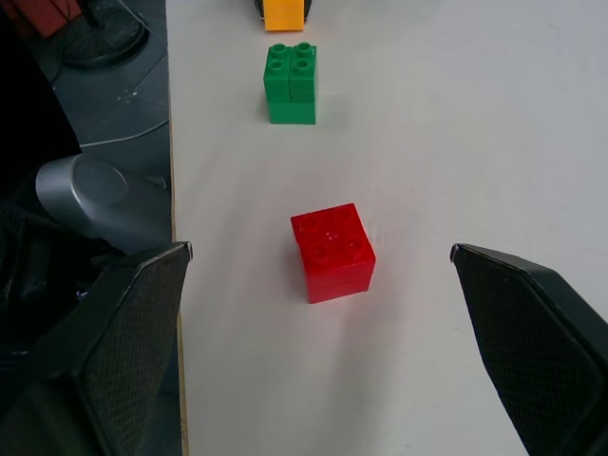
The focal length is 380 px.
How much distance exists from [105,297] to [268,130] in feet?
0.66

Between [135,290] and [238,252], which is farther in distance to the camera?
[238,252]

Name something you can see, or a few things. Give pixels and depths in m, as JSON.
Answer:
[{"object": "red brick", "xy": [332, 251], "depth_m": 0.158}]

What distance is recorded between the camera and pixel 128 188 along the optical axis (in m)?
0.41

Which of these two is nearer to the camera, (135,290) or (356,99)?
(135,290)

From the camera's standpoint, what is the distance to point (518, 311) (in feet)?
0.24

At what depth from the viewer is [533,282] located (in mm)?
70

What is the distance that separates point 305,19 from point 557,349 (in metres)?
0.31

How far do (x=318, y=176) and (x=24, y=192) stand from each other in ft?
0.98

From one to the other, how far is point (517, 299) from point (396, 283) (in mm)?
117

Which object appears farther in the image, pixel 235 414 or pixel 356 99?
pixel 356 99

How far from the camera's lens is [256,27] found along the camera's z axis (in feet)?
1.01

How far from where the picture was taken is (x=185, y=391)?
167mm

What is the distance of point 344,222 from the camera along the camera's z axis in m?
0.16

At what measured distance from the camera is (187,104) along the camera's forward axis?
0.27 metres

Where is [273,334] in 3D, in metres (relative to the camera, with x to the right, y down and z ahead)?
(-0.013, 0.052, 0.181)

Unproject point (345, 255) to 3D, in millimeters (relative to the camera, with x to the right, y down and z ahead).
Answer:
(19, 11, 157)

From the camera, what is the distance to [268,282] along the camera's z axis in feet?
0.64
